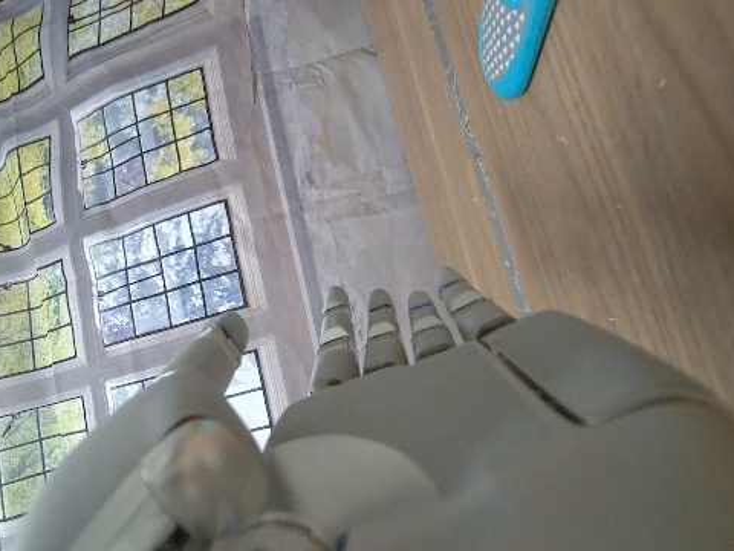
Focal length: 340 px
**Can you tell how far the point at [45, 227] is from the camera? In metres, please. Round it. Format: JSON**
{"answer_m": 0.56}

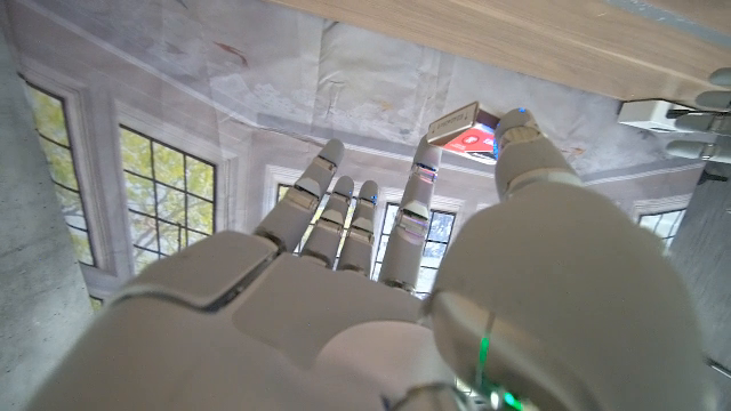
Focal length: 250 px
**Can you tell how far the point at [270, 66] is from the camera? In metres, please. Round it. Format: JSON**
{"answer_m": 0.45}

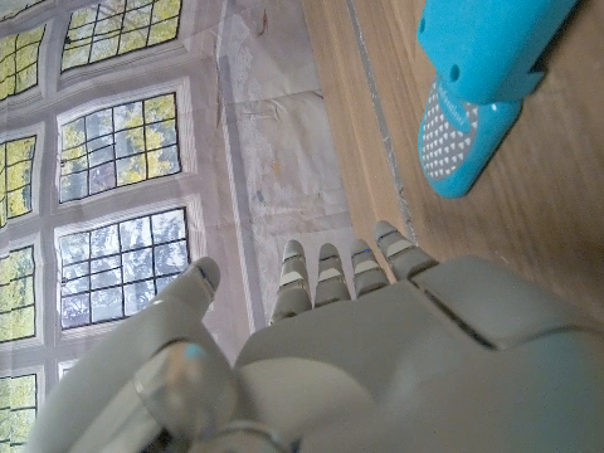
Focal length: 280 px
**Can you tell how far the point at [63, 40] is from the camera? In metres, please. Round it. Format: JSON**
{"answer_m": 0.61}

